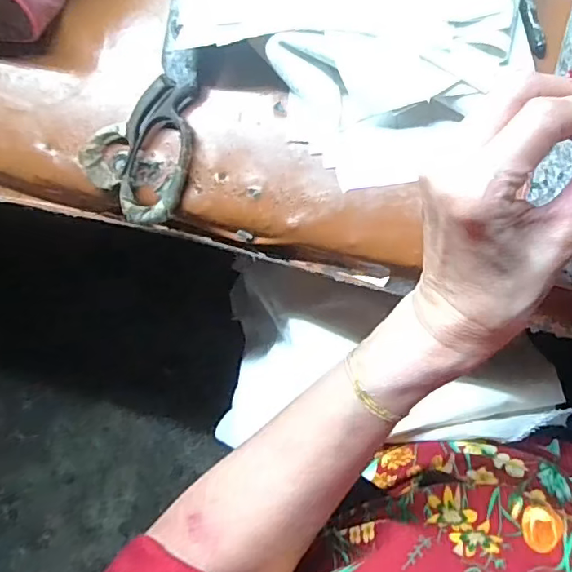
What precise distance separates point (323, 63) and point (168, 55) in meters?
0.114

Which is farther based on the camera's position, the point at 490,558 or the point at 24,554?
the point at 24,554

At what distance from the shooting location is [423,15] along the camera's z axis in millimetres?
290

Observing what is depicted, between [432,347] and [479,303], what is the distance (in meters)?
0.031

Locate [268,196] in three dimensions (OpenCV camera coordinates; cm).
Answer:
(-0.9, -6.0, 34.6)

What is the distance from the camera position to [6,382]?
1117 mm

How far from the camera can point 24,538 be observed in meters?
1.050

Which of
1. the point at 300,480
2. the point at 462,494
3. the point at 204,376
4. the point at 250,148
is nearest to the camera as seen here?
the point at 300,480

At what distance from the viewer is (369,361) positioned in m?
0.252

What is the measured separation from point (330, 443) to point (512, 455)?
21.2cm

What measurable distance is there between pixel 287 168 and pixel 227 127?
5.4 centimetres

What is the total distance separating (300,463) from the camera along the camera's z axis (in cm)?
26.2

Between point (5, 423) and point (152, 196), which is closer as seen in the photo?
point (152, 196)

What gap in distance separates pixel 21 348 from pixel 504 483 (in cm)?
96.5

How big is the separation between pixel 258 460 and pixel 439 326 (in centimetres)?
11.5

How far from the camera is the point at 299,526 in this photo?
0.280m

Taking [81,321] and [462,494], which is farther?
[81,321]

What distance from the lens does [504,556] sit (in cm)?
27.3

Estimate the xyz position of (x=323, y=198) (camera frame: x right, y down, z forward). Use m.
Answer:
(0.026, -0.057, 0.335)

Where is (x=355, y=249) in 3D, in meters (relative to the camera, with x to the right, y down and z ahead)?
(0.046, -0.024, 0.332)

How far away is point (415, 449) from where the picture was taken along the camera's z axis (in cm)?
41.4

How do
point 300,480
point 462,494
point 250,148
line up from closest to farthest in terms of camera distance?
point 300,480 < point 462,494 < point 250,148

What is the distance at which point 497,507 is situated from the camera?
12.03 inches
